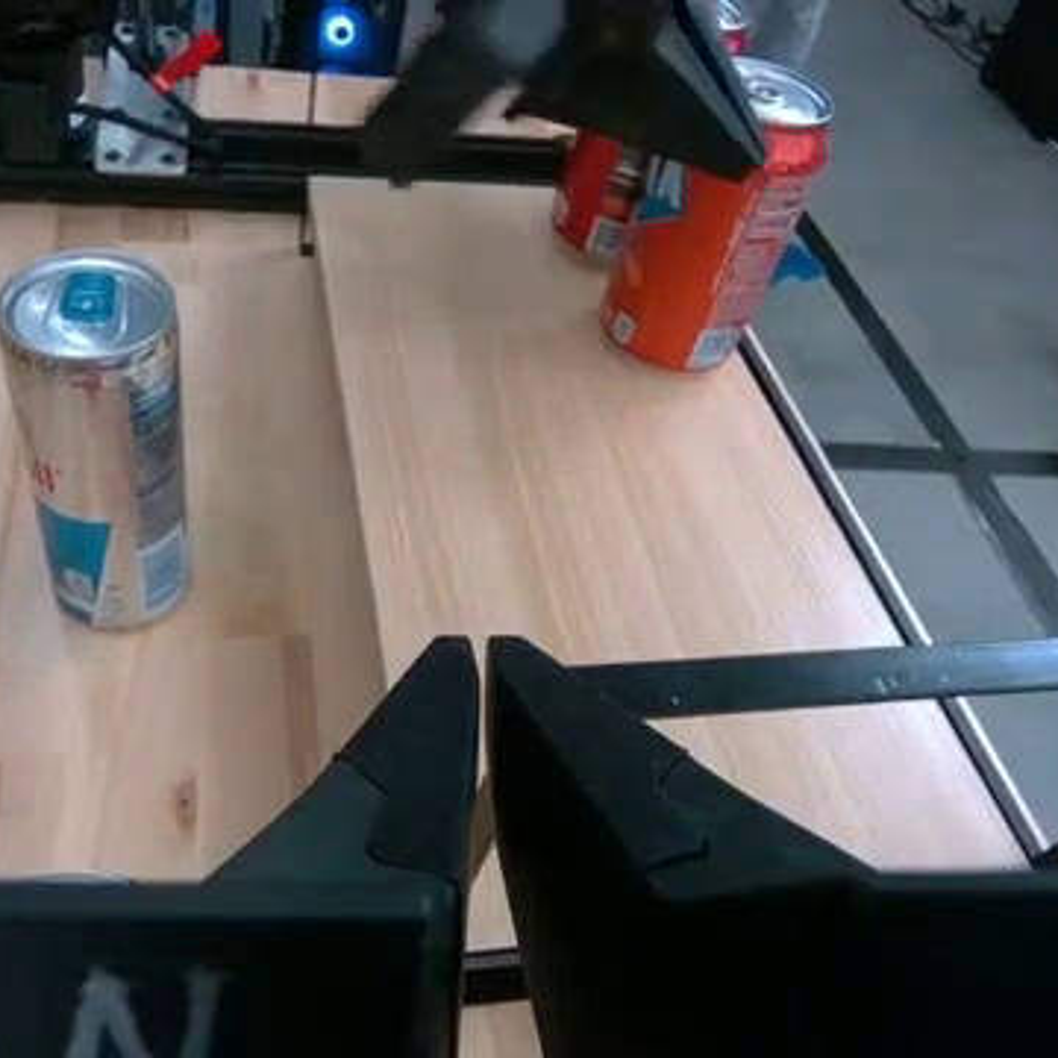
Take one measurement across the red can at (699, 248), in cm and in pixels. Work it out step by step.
Actual span ≈ 12.6 cm
Edge pixels: (649, 360), (781, 69)
Span in pixels = √((781 - 649)² + (360 - 69)²) = 320 px
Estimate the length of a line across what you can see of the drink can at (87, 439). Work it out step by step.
Actual span ≈ 4.7 cm
Edge pixels: (24, 443), (180, 435)
Span in pixels = √((180 - 24)² + (443 - 435)²) = 156 px
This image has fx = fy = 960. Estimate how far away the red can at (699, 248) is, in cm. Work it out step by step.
Distance = focal length × actual span / span in pixels = 960 × 12.6 / 320 = 37.8 cm
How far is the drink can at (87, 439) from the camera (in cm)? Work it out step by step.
Distance = focal length × actual span / span in pixels = 960 × 4.7 / 156 = 28.9 cm
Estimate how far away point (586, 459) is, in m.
0.395
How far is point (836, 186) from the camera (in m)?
2.520
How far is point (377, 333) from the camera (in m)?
0.432
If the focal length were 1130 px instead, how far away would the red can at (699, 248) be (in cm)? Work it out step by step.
Distance = focal length × actual span / span in pixels = 1130 × 12.6 / 320 = 44.5 cm
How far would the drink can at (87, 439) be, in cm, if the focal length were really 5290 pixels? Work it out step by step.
Distance = focal length × actual span / span in pixels = 5290 × 4.7 / 156 = 159.4 cm
